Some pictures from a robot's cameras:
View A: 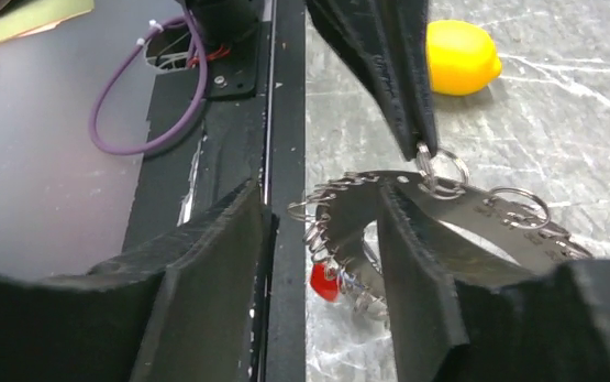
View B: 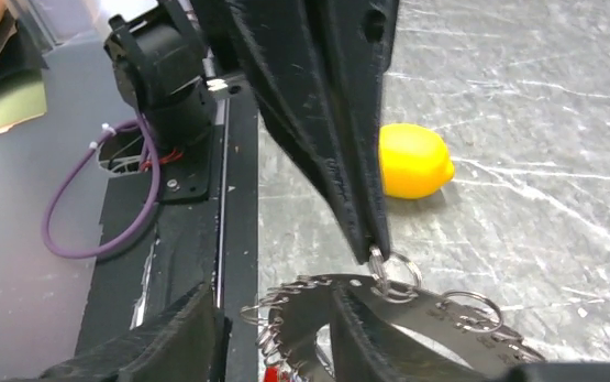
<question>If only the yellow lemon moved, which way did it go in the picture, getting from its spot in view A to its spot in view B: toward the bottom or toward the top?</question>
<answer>Toward the bottom</answer>
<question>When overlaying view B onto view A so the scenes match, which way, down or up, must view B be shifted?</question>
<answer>Up</answer>
